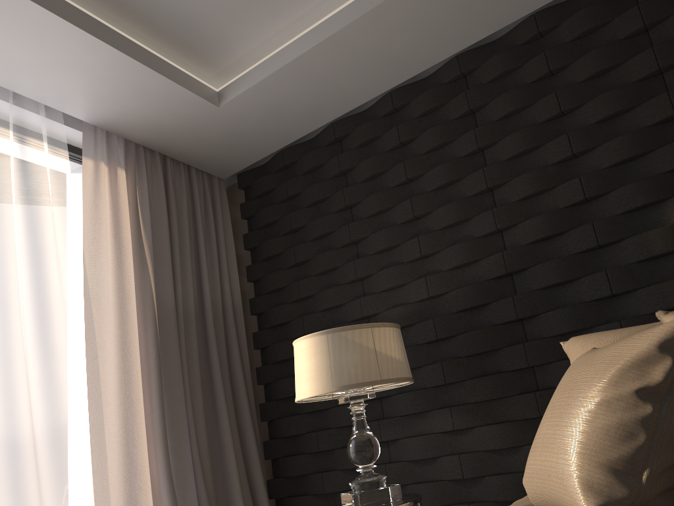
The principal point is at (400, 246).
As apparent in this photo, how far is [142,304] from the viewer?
9.12ft

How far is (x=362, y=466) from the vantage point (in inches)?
84.9

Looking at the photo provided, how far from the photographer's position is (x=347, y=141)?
3160mm

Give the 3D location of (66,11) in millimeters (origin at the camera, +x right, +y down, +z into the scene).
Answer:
(-1258, -886, 2179)

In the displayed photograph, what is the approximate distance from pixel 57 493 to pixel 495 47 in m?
2.65

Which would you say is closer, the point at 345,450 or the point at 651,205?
the point at 651,205

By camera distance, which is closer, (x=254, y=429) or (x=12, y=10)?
(x=12, y=10)

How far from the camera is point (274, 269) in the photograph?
334 cm

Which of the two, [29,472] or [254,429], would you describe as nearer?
[29,472]

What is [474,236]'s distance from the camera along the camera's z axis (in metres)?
2.62

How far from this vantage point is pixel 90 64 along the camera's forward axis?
2.42 m

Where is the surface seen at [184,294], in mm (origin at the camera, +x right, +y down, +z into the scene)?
(-1158, 251, 3101)

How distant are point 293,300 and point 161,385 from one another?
2.63ft

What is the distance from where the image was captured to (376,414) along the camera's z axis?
280 centimetres

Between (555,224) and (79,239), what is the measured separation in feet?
8.08

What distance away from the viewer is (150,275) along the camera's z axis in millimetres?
2837

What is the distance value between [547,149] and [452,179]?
458 mm

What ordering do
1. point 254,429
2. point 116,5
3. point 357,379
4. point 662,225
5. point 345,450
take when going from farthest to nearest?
point 254,429 > point 345,450 > point 116,5 > point 662,225 > point 357,379

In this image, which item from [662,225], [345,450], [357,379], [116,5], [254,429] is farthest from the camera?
[254,429]

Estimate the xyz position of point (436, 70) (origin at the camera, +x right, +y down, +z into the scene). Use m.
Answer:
(0.18, -0.87, 2.87)

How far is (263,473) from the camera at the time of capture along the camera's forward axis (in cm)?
309

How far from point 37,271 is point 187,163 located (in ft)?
3.76

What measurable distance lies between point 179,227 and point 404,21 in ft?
5.52
